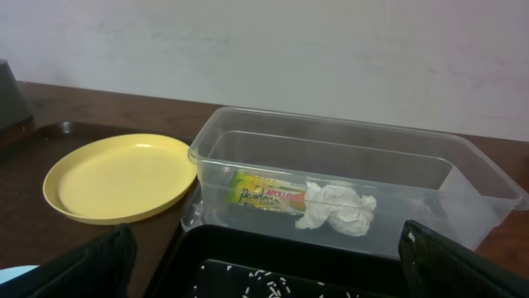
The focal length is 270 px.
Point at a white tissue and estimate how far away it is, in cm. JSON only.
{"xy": [335, 204], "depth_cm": 25.8}
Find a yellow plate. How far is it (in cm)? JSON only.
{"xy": [124, 177], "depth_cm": 36.6}
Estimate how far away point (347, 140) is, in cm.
35.3
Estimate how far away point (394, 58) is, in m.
0.54
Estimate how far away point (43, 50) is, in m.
0.61
